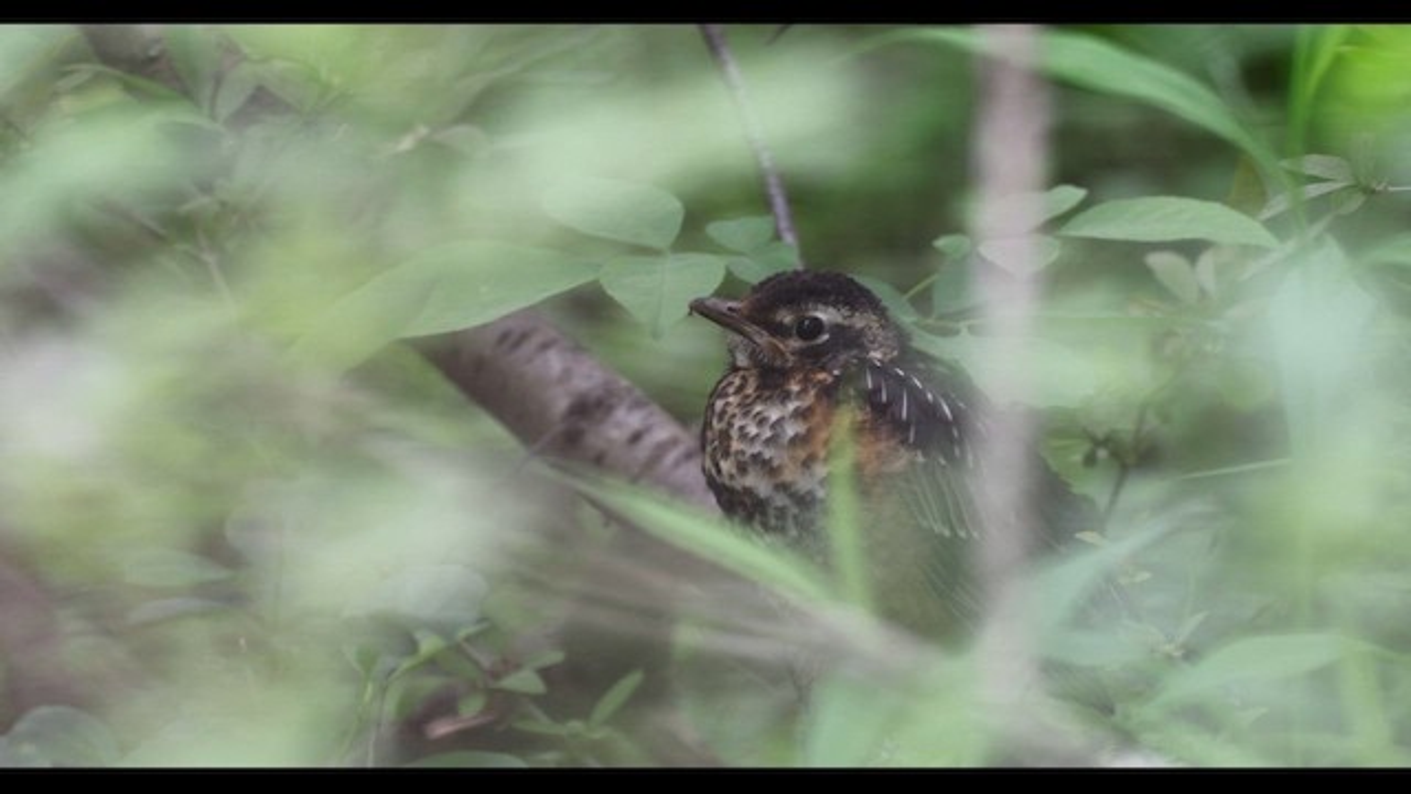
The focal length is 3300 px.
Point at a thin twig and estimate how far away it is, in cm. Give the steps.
Position in the image: (755, 135)
Edges: (711, 25), (801, 265)
Size in the image = √((801 − 711)² + (265 − 25)²) = 256 px
Actual size ≈ 6.2 cm
Distance from the camera = focal length × actual size ÷ size in the image = 3300 × 6.2 ÷ 256 = 79.9 cm
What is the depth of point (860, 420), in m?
0.79
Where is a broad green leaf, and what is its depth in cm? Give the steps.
Position in the image: (1116, 78)
Edges: (882, 38), (1266, 148)
Size in the image = √((1266 − 882)² + (148 − 38)²) = 399 px
Actual size ≈ 8.7 cm
Distance from the camera = focal length × actual size ÷ size in the image = 3300 × 8.7 ÷ 399 = 72.0 cm
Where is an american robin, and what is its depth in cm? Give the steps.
Position in the image: (889, 426)
Edges: (744, 298), (973, 616)
Size in the image = √((973 − 744)² + (616 − 298)²) = 392 px
Actual size ≈ 9.4 cm
Distance from the camera = focal length × actual size ÷ size in the image = 3300 × 9.4 ÷ 392 = 79.1 cm
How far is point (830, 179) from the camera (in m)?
0.82
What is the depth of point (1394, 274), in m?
0.75
